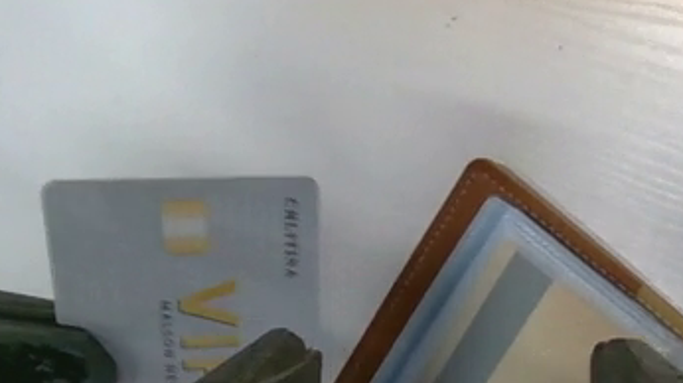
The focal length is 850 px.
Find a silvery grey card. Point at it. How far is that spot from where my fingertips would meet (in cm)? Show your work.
Where the fingertips would meet: at (450, 357), depth ≈ 14.9 cm
Silvery grey card: at (184, 255), depth ≈ 17.7 cm
Ahead = object depth − fingertip depth = 17.7 − 14.9 = 2.8 cm
Right of the fingertips ≈ -5.6 cm
Down from the fingertips ≈ -1.8 cm
Total distance = √(ahead² + right² + down²) = √(2.8² + (-5.6)² + (-1.8)²) = 6.5 cm
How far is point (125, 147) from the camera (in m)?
0.329
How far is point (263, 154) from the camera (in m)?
0.288
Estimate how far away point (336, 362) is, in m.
0.272
